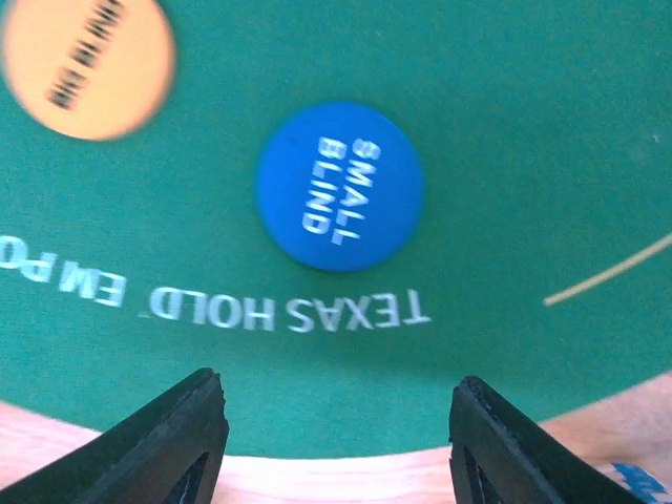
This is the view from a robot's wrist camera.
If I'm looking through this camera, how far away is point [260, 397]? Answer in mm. Around 132 mm.
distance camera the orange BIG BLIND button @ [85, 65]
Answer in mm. Around 119 mm.
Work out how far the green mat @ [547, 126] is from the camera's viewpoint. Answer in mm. Around 119 mm.
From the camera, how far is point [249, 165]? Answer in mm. Around 124 mm.
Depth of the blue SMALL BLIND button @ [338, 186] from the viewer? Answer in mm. Around 121 mm.
